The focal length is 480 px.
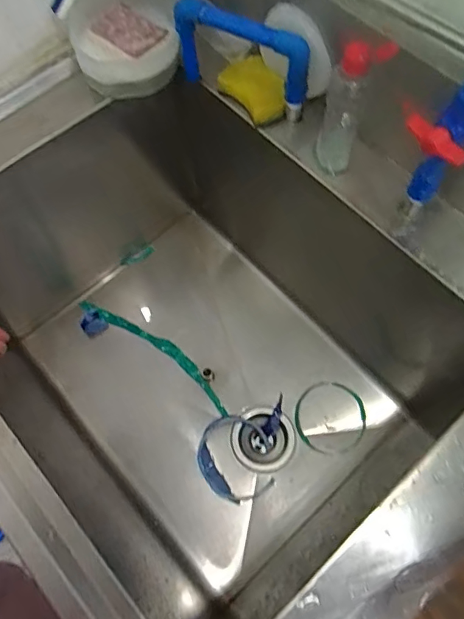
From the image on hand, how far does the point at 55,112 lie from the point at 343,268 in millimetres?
692

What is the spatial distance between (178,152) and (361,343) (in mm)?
582

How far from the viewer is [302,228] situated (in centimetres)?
109.8

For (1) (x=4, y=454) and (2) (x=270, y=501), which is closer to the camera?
(1) (x=4, y=454)

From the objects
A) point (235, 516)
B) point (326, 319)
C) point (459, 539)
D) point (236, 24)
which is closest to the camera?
point (459, 539)

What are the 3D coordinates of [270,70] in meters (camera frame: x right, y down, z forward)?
(0.051, -0.316, 0.637)

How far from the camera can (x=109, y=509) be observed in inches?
23.05

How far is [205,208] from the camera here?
106.6cm

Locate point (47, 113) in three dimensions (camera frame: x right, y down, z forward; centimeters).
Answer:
(-25.4, -27.1, 66.7)

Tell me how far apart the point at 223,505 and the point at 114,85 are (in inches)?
26.61

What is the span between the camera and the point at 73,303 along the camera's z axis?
3.167 feet

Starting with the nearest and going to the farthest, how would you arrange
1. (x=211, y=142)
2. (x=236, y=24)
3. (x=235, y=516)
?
(x=236, y=24) < (x=235, y=516) < (x=211, y=142)

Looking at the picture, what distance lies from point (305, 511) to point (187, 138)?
0.702 metres

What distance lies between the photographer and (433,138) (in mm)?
444

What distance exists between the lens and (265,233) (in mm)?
1121

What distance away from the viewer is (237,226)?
111.1cm

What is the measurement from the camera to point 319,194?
1.038m

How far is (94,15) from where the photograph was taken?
654mm

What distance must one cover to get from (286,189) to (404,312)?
0.369 meters

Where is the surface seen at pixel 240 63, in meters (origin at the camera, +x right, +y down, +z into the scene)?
(0.011, -0.334, 0.654)

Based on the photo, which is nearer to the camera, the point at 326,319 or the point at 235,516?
the point at 235,516

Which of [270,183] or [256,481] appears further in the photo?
[270,183]

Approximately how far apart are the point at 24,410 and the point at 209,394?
36.3 cm
